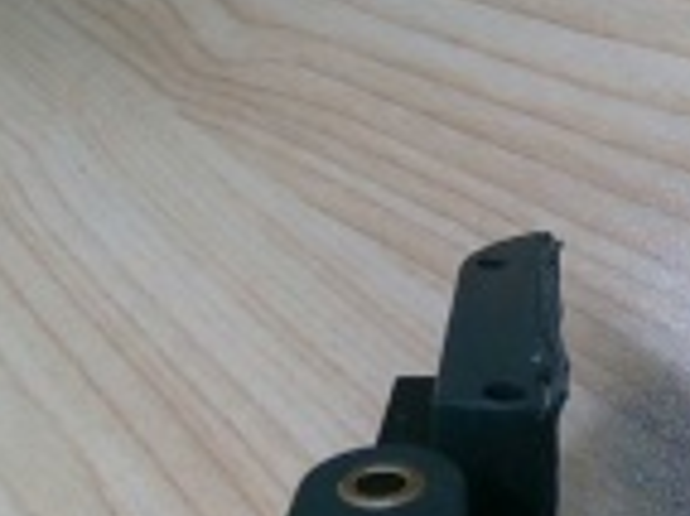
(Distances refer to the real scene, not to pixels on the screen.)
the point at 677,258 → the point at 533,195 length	21 millimeters
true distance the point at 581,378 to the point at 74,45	105 millimeters
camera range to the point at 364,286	132 millimeters
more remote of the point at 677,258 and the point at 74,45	The point at 74,45
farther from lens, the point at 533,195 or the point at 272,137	The point at 272,137
